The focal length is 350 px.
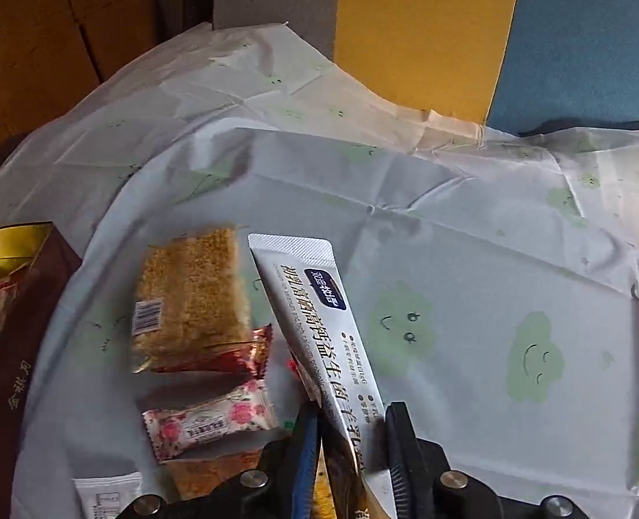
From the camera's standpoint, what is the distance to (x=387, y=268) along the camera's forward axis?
0.810 feet

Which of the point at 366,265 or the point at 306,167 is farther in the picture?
the point at 306,167

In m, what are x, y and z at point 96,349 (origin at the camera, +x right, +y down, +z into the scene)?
(-0.170, 0.059, 0.222)

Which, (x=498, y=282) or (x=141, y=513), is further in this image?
(x=498, y=282)

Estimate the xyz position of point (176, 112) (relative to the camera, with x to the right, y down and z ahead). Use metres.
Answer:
(-0.198, -0.209, 0.435)

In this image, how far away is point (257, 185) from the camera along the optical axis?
29.2 cm

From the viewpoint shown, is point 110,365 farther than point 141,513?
Yes

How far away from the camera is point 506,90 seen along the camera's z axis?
620 mm

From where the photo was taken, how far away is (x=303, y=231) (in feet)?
0.878

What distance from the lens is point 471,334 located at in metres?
0.214

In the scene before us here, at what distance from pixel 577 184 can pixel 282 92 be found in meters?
0.502

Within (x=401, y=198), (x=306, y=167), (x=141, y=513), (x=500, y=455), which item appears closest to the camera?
(x=141, y=513)

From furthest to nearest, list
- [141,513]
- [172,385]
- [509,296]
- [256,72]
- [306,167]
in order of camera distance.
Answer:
[256,72], [306,167], [509,296], [172,385], [141,513]

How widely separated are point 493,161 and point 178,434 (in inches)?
21.85

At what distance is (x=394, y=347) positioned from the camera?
214 millimetres

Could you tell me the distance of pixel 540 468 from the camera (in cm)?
15.6

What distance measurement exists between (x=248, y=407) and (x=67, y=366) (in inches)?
6.32

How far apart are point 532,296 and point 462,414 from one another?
10.7 centimetres

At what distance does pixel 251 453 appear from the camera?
0.529 feet

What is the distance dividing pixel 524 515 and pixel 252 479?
6.6 cm

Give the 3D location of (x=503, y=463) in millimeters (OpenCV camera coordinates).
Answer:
(109, 118, 163)

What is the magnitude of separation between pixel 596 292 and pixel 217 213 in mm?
318

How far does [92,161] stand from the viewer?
1.263ft
